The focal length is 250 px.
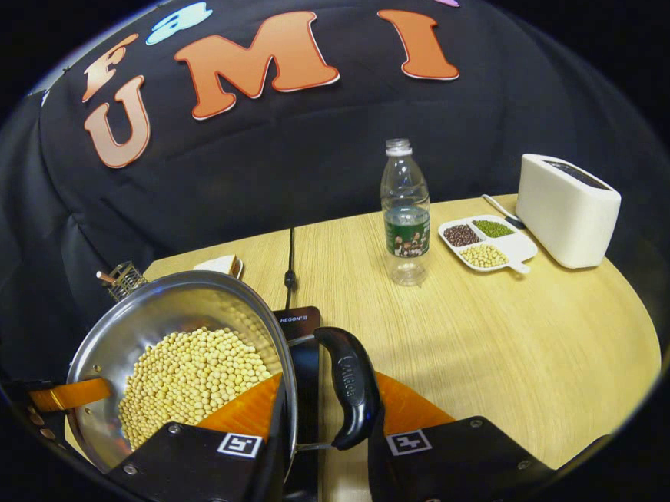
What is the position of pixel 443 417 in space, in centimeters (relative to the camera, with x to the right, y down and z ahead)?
(4.6, 7.6, 7.1)

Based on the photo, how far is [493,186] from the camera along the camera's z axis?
598mm

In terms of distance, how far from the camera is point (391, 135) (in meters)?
0.514

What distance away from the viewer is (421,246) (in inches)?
11.96

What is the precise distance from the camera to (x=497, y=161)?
55.1 centimetres

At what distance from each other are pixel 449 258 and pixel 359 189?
1.023 ft

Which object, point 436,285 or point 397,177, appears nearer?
point 397,177

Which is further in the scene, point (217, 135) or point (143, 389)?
point (217, 135)

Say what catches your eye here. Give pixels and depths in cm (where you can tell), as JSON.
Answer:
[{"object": "white toaster", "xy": [568, 209]}, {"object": "water bottle", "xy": [406, 213]}, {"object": "pot", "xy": [165, 313], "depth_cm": 17.6}]

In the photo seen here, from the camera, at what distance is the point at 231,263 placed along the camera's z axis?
1.408ft

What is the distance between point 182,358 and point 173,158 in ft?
1.837

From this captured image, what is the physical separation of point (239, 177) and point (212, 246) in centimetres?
23.0

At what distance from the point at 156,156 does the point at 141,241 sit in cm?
32.1

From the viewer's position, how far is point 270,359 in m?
0.153

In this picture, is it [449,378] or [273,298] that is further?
[273,298]

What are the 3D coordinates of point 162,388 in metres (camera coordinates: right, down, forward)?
(-0.145, 0.130, 0.137)

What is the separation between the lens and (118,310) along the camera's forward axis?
0.499 ft

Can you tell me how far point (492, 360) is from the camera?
20.5 centimetres
